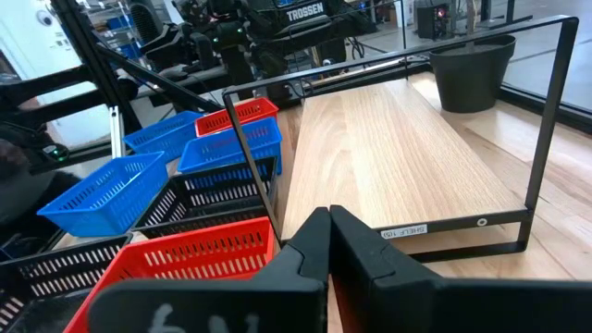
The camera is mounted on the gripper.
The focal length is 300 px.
Q1. how far away is the spot at (61, 50) from the camera in this shot
In cm, please. Digits only.
A1. 338.0

Q2. Camera distance of the spot at (175, 214) in cm? Digits only.
A2. 39.9

Q3. Depth of the spot at (141, 65) from the viewer in cm? Digits only.
A3. 70.1

Q4. Camera-to-spot at (299, 208) range in cm? Digits only.
A4. 28.9

Q5. What's the depth to the spot at (190, 46) in cm? Digits only.
A5. 56.7

